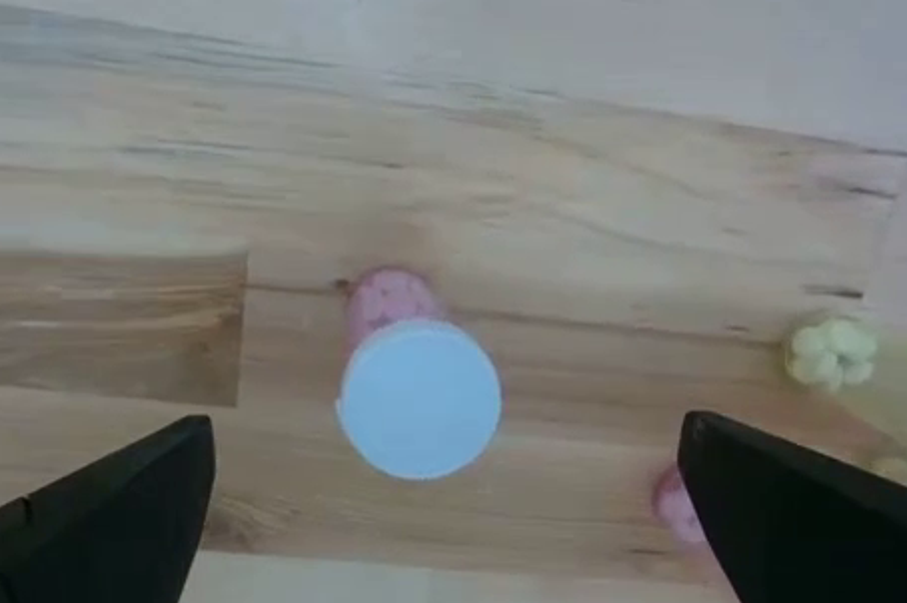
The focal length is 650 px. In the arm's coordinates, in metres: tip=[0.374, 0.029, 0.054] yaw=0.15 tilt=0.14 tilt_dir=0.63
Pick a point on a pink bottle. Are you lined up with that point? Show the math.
Pink bottle: at (418, 382)
Going straight down, the gripper lands at: (447, 444)
Gap right in the picture ≈ -0.005 m
Gap up in the picture ≈ 0.013 m
Picture right, in the arm's axes = (cos(yaw), sin(yaw)) = (cos(0.15), sin(0.15)) = (0.989, 0.149)
Picture up, in the arm's axes = (-sin(yaw), cos(yaw)) = (-0.149, 0.989)
Move = gap right × picture right + gap up × picture up = -0.005 × (0.989, 0.149) + 0.013 × (-0.149, 0.989) = (-0.007, 0.012) m
Target = tip + move = (0.374, 0.029) + (-0.007, 0.012) = (0.367, 0.041) m
Distance to move = √((-0.007)² + 0.012²) = 0.014 m
Lined up (within 0.02 m)? 0.014 < 0.02, so yes
